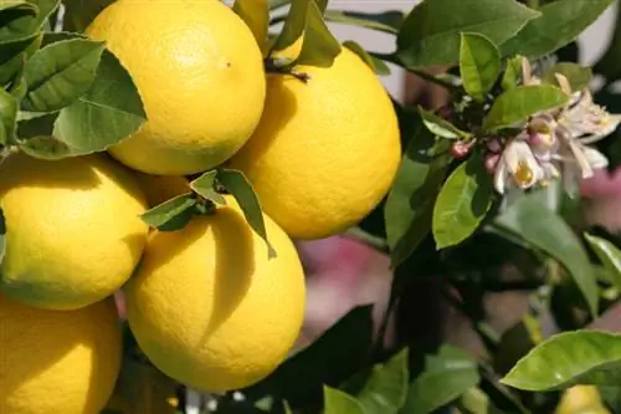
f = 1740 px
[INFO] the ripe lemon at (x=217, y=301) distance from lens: 0.64 metres.
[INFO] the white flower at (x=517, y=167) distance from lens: 0.69 metres.
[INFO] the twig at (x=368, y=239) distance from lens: 0.82 metres.
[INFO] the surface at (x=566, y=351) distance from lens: 0.66 metres.
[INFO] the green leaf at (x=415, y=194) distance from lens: 0.72 metres.
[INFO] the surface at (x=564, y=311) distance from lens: 0.93 metres.
